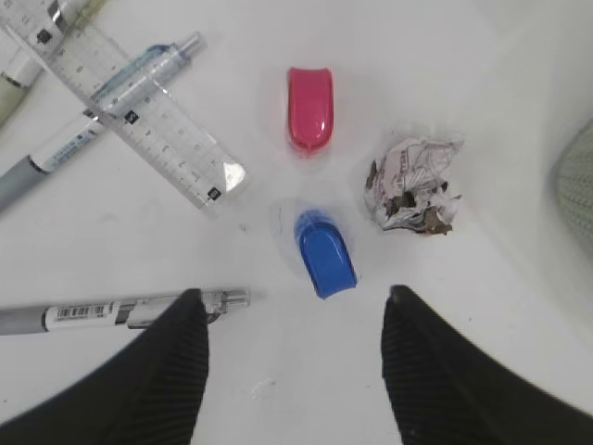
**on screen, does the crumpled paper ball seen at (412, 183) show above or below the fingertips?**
above

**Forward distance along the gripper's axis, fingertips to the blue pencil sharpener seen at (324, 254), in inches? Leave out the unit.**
2.5

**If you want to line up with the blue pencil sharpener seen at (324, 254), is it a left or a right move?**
right

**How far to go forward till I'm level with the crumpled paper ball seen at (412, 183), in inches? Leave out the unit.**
3.1

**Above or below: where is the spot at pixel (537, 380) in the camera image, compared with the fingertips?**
below

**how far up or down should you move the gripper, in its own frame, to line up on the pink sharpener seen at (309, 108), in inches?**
up by 1.3

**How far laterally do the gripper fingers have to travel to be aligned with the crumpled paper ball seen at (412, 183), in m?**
right by 0.052

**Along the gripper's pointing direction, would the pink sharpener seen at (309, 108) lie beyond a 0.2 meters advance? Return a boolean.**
false

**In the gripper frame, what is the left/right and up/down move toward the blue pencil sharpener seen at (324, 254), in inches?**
right by 0.6 / down by 0.9

